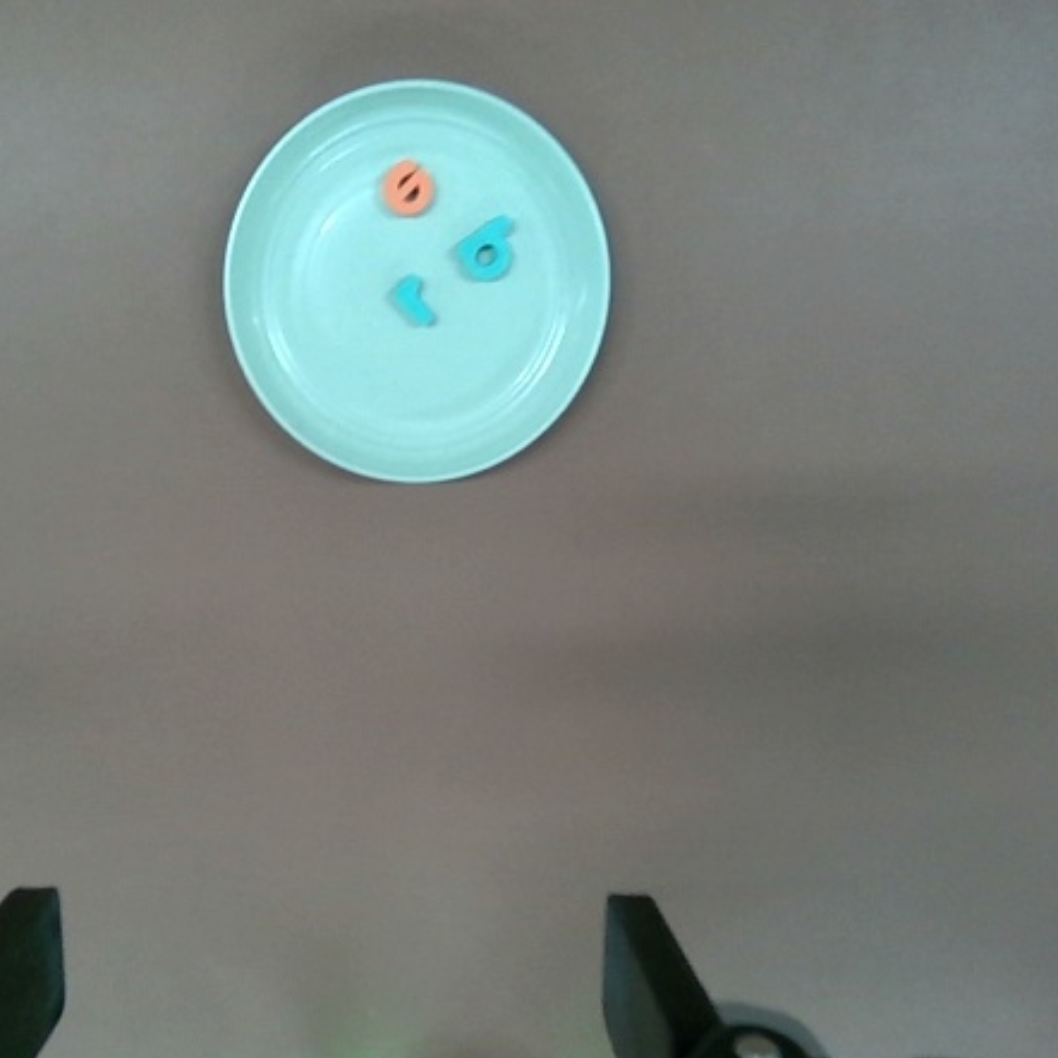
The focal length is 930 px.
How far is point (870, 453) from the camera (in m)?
0.522
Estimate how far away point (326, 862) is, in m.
0.607
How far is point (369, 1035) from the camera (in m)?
0.649
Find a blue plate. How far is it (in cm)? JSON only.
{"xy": [400, 400], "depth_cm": 51.4}
